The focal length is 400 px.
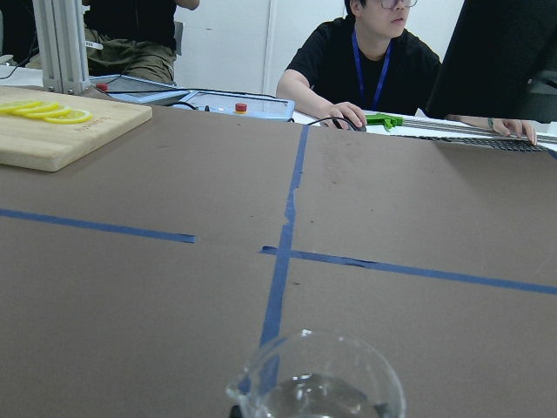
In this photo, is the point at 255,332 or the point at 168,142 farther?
the point at 168,142

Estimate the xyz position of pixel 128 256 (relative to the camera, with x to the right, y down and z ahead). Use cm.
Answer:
(-10.9, 3.5, 29.0)

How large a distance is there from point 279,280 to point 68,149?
0.280 meters

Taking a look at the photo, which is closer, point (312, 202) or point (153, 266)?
point (153, 266)

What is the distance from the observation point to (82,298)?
0.808 feet

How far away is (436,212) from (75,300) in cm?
33.6

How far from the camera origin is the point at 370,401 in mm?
196

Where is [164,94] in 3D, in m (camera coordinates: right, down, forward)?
(-0.310, -0.304, 1.082)

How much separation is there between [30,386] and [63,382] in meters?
0.015

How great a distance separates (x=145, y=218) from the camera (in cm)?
34.2

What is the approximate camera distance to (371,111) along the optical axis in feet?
4.257

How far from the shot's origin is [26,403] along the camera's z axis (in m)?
0.181

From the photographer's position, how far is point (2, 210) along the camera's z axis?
32.8 cm

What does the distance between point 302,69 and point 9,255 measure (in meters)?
1.177

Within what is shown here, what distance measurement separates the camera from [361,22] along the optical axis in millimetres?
1273

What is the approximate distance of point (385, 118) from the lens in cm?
116.2

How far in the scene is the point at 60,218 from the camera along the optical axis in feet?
1.072

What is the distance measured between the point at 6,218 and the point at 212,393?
23.5 centimetres

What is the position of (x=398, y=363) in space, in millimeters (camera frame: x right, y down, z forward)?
(67, 88, 227)

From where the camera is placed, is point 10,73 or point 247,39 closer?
point 10,73

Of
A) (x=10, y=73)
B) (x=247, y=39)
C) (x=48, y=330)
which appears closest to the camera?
(x=48, y=330)

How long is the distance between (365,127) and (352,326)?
85.4cm

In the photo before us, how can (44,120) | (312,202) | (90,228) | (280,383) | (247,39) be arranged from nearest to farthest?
(280,383) → (90,228) → (312,202) → (44,120) → (247,39)
